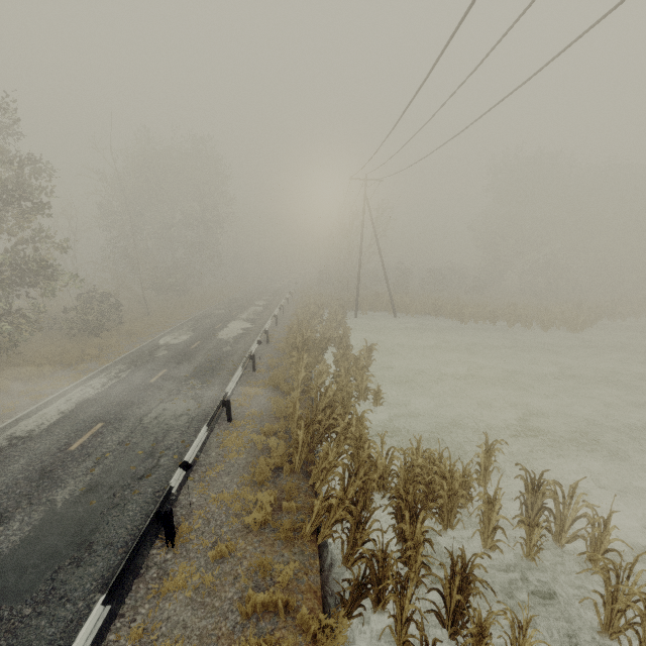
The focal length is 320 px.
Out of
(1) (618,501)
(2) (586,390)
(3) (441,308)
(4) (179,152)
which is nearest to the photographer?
(1) (618,501)

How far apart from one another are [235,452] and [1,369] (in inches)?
629

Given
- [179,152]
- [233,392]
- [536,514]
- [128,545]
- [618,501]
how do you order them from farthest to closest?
[179,152] → [233,392] → [618,501] → [536,514] → [128,545]

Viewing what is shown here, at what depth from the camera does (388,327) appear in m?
27.4

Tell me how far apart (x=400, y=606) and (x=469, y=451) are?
691 centimetres

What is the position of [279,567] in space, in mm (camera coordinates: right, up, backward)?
(-824, -4594, -6062)

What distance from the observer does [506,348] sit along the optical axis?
848 inches

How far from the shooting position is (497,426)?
12.5 meters

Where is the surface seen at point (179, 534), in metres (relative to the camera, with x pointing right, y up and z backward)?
(-3.15, -4.63, -7.07)

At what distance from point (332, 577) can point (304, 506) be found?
1.75 m

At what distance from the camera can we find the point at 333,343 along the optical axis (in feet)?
68.8

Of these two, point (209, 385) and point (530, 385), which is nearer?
point (209, 385)

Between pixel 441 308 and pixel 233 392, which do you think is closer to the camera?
pixel 233 392

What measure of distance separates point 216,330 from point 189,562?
18639 millimetres

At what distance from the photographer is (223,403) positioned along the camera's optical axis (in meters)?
11.6

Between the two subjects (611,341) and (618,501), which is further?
(611,341)

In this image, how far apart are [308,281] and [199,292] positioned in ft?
67.3

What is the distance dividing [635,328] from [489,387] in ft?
64.8

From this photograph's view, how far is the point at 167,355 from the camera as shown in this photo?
1836 cm

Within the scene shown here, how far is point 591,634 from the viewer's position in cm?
571

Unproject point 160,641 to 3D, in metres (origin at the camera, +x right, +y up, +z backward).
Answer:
(-2.62, -5.16, -5.23)

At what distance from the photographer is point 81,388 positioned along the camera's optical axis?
14.3 metres
